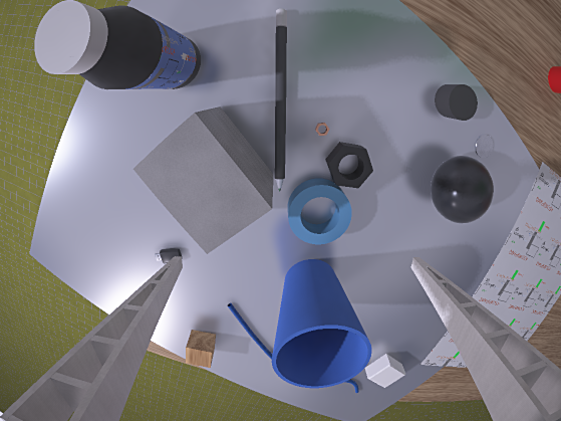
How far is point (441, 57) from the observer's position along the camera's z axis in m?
0.208

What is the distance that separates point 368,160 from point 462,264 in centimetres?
17.3

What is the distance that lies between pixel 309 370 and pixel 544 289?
370 millimetres

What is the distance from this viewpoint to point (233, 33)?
0.203 metres

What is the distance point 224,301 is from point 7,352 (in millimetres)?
2708

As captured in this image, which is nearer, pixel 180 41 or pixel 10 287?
pixel 180 41

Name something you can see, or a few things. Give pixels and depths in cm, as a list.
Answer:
- ball (462, 189): 19.9 cm
- nut (359, 171): 23.6 cm
- pen (280, 95): 21.5 cm
- bottle (114, 47): 10.0 cm
- block (209, 178): 16.8 cm
- cup (321, 348): 23.8 cm

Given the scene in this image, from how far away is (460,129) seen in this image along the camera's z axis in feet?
0.759

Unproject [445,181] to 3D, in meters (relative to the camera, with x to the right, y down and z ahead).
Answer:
(0.128, -0.022, 0.210)

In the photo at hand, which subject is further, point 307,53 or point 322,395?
point 322,395

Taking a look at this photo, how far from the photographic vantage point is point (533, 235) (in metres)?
0.274

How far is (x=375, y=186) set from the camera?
0.824 ft

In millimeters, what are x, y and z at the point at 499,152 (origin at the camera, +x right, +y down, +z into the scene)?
(215, -56, 238)

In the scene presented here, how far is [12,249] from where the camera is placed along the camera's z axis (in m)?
1.163

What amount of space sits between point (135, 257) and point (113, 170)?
0.091m

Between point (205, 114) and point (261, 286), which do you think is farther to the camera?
point (261, 286)

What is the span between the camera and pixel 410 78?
0.710 feet

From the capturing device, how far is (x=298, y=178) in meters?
0.248
